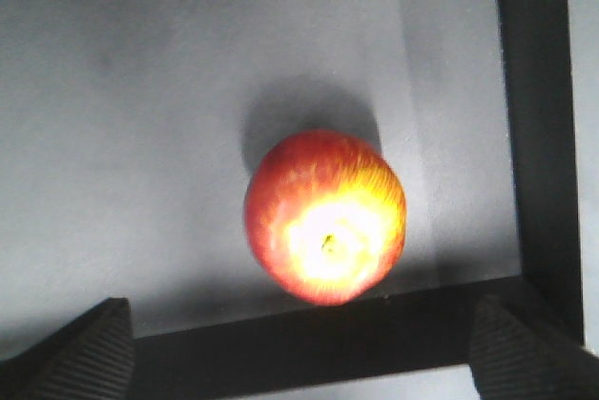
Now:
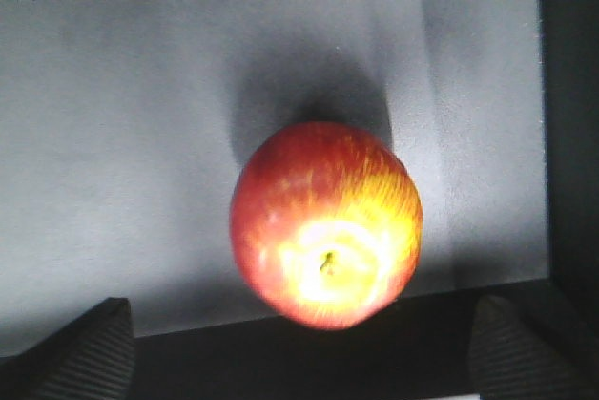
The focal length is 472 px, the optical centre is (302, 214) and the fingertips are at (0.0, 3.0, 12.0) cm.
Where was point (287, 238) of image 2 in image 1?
[294, 219]
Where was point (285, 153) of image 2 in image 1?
[293, 151]
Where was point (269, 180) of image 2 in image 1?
[279, 173]
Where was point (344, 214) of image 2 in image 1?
[341, 199]
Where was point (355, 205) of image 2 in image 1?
[350, 192]
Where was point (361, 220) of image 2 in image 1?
[355, 204]
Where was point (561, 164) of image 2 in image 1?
[525, 171]
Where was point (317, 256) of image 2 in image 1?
[318, 238]
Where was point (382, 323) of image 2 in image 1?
[373, 312]
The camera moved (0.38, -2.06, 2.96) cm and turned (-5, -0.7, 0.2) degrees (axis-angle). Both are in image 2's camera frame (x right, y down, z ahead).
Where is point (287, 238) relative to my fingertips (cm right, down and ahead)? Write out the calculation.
In image 1: (294, 219)
Lens distortion: small
Corrected for the turn = (294, 219) rotated by (5, 0.7, -0.2) degrees = (300, 178)
Shift in y = 178 - 238 = -60 px
Pixels from centre = 178 - 214 = -36 px
Depth = (focal length * move down - pixels from centre * move ahead) / shift = (472 * (-2.06) - (-36) * 2.96) / (-60) = (-972.32 - (-106.56)) / (-60) = -865.76 / (-60) = 14.4 cm
Right of the camera = (x - centre x) * depth / focal length = (287 - 302) * 14.4 / 472 = -0.5 cm
Down from the camera = (y - centre y) * depth / focal length = (238 - 214) * 14.4 / 472 = 0.7 cm
Offset = (right, down, depth) - fingertips = (-0.5, 0.7, 14.4) - (0.0, 3.0, 12.0) = (-0.5, -2.3, 2.4) cm
Between the fingers? no
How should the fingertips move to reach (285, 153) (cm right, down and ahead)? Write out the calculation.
In image 1: (293, 151)
Lens distortion: small
Corrected for the turn = (293, 151) rotated by (5, 0.7, -0.2) degrees = (298, 109)
Shift in y = 109 - 153 = -44 px
Pixels from centre = 109 - 214 = -105 px
Depth = (focal length * move down - pixels from centre * move ahead) / shift = (472 * (-2.06) - (-105) * 2.96) / (-44) = (-972.32 - (-310.8)) / (-44) = -661.52 / (-44) = 15.0 cm
Right of the camera = (x - centre x) * depth / focal length = (285 - 302) * 15.0 / 472 = -0.5 cm
Down from the camera = (y - centre y) * depth / focal length = (153 - 214) * 15.0 / 472 = -1.9 cm
Offset = (right, down, depth) - fingertips = (-0.5, -1.9, 15.0) - (0.0, 3.0, 12.0) = (-0.5, -4.9, 3.0) cm
Between the fingers? no
